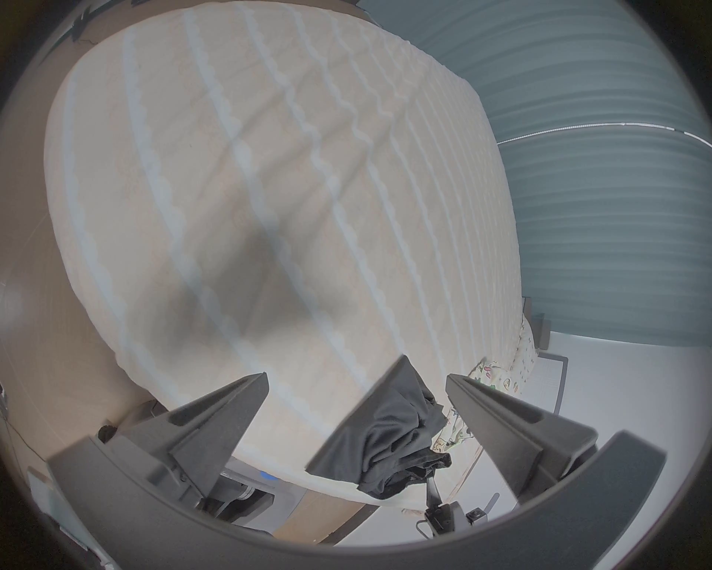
- camera-to-point at (241, 234) distance (centimeters): 14.1
- the point at (356, 444) camera depth (centimeters): 20.2
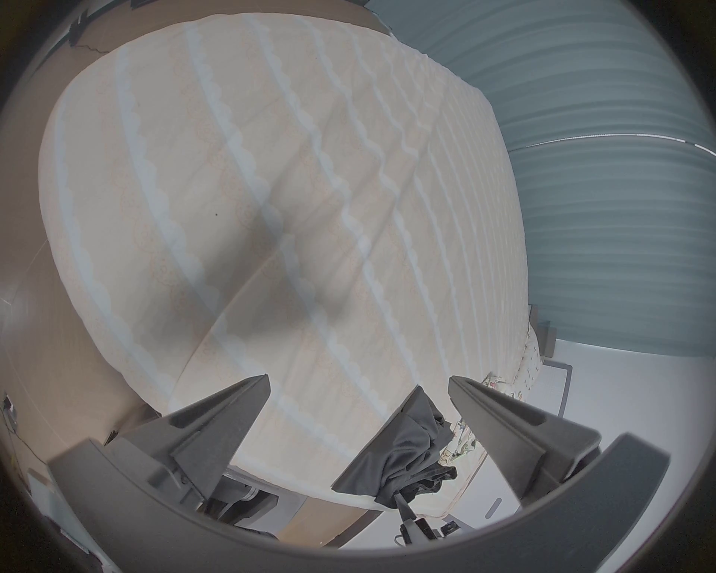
- camera-to-point at (309, 395) distance (centimeters): 17.8
- the point at (250, 216) camera depth (centimeters): 13.6
